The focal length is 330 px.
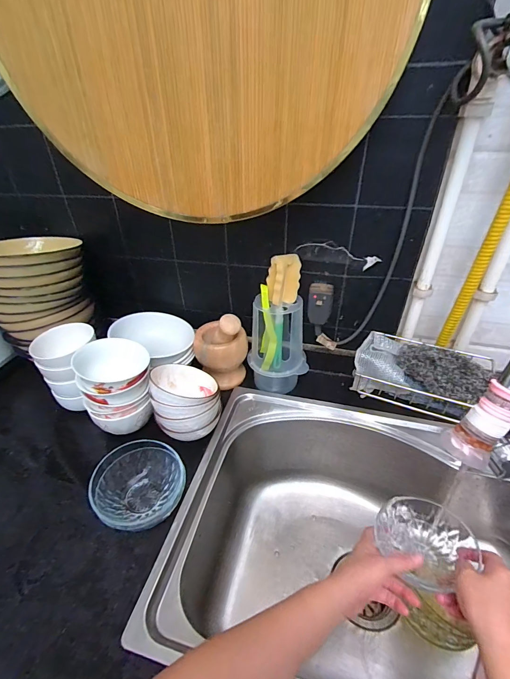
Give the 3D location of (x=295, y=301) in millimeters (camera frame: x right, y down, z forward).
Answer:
(71, -65, 592)

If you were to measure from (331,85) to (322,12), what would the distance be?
60mm

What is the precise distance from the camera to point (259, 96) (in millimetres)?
389

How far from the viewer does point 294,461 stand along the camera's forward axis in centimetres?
67.8

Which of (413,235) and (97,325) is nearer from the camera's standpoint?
(413,235)

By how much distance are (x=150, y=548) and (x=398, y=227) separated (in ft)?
1.912

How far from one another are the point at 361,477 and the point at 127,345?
53.2 cm

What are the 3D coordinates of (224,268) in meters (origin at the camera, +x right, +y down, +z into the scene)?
(-0.060, -0.136, 0.661)

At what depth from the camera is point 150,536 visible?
43.6 centimetres

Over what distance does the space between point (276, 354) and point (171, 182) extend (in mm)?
347

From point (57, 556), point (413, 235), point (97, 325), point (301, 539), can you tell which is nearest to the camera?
point (57, 556)

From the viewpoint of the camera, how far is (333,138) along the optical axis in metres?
0.413

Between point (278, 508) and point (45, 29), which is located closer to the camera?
point (45, 29)

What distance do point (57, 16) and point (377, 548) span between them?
708mm

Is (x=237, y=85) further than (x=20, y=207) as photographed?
No

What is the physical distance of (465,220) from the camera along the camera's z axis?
511mm

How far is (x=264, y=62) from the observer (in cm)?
37.3

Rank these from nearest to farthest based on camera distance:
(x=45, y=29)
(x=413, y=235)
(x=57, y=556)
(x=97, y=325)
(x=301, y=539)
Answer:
1. (x=45, y=29)
2. (x=57, y=556)
3. (x=413, y=235)
4. (x=301, y=539)
5. (x=97, y=325)

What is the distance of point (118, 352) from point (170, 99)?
1.332ft

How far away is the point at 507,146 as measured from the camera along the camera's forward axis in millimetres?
451

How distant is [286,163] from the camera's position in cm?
43.1

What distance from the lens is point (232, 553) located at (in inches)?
22.27

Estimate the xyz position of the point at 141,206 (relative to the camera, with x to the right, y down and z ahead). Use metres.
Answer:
(-0.156, -0.180, 0.463)
